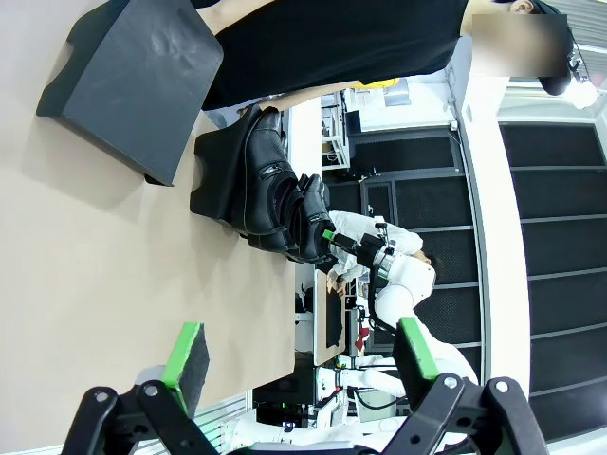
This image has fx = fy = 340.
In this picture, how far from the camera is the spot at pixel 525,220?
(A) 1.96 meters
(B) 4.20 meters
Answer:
(B)
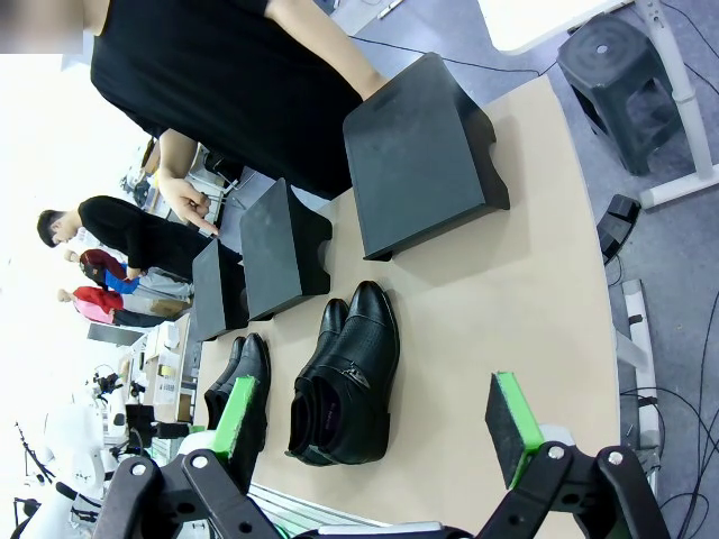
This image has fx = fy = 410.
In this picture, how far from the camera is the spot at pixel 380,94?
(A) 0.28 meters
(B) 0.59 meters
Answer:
(B)
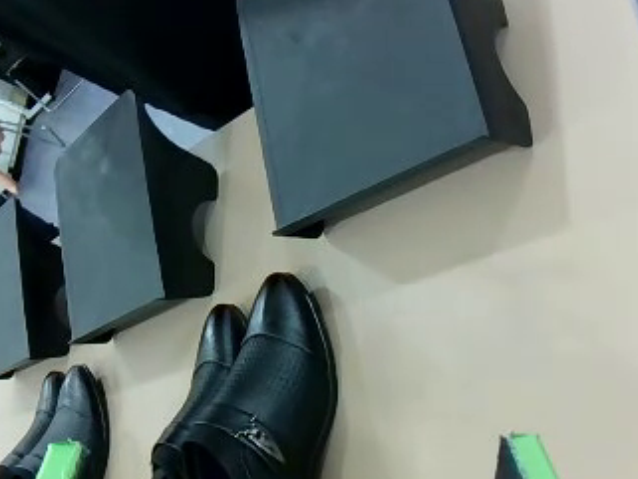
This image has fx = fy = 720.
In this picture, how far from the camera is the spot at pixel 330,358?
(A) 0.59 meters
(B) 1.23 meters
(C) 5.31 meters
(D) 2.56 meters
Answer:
(A)
